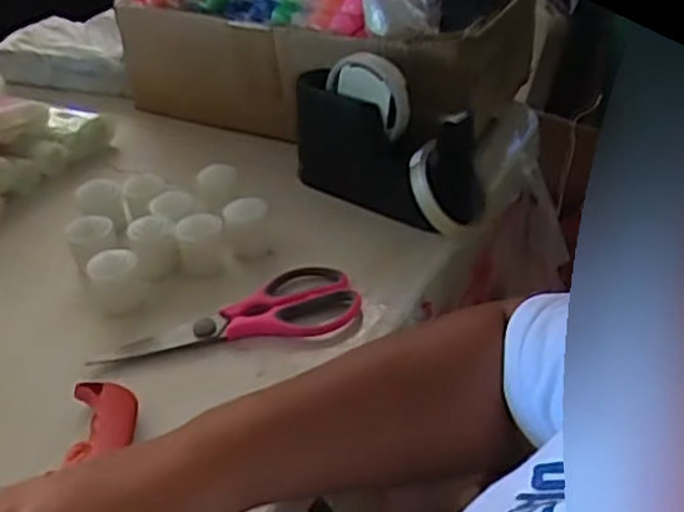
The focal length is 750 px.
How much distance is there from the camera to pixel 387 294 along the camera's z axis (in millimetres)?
606

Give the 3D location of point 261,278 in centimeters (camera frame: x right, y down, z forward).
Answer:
(-6.9, 1.9, 64.0)

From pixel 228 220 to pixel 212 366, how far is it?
141 mm

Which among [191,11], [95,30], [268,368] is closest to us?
[268,368]

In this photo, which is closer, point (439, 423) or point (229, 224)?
point (439, 423)

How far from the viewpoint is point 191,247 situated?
625 millimetres

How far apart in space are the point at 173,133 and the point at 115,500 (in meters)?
0.59

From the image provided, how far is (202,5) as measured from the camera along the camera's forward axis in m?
0.77

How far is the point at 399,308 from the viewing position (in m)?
0.59

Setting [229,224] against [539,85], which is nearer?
[229,224]

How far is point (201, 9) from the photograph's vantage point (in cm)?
77.0

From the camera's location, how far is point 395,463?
39.3cm

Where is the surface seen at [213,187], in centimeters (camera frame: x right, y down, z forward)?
(-11.9, -6.4, 69.9)

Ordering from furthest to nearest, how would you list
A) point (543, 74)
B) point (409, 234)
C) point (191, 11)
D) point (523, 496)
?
1. point (543, 74)
2. point (191, 11)
3. point (409, 234)
4. point (523, 496)

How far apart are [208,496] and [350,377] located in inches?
3.96

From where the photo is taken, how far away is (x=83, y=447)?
1.487 feet

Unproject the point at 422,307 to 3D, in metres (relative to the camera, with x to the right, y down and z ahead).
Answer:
(0.064, 0.041, 0.599)

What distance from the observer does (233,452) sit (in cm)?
35.4

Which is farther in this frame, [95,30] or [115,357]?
[95,30]

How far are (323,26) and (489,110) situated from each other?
7.57 inches

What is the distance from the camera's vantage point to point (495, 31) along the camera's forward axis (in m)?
0.73

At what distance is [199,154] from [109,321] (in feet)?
1.03

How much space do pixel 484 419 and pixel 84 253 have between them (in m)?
0.37
